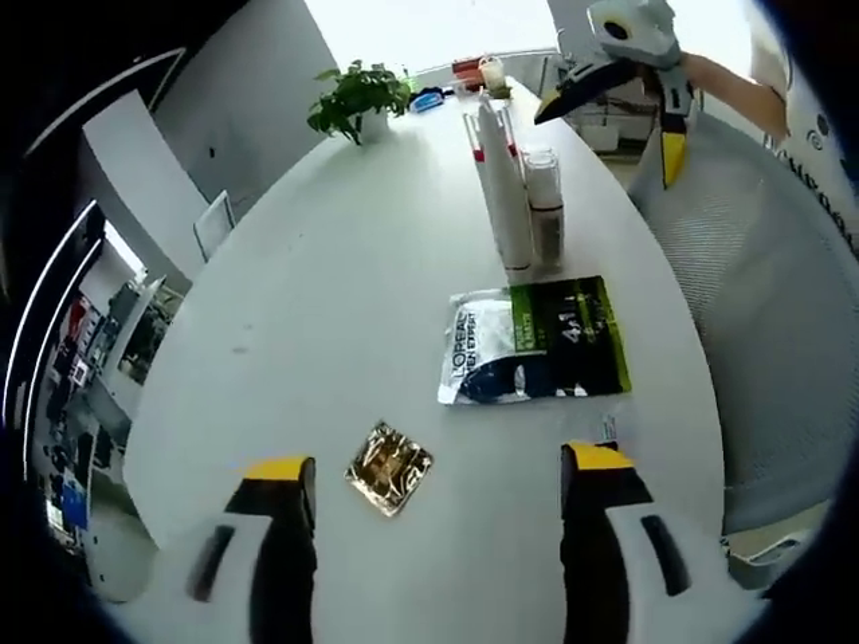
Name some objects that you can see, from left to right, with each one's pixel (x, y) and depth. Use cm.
- white chair: [216, 223]; 90.0 cm
- green potted plant: [361, 101]; 69.1 cm
- gold foil packet: [388, 467]; 20.9 cm
- blue object: [424, 102]; 97.3 cm
- white rocket model: [503, 188]; 17.8 cm
- clear plastic bottle: [541, 165]; 18.4 cm

